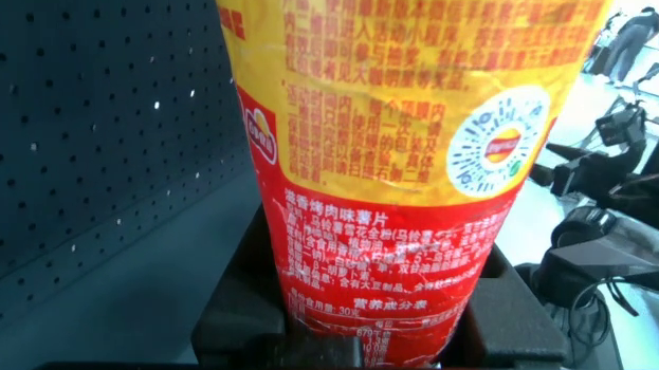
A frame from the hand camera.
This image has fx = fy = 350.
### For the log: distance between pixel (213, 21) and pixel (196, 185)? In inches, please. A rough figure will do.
Approximately 8 inches.

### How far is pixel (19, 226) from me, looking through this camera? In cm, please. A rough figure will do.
It's 29 centimeters away.

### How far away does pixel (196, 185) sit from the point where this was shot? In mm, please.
Somewhere near 476 millimeters.

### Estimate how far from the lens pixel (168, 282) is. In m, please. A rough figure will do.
About 0.38 meters from the camera.

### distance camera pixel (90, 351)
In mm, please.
Somewhere near 307 millimeters.

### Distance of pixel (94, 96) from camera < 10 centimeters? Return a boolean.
False

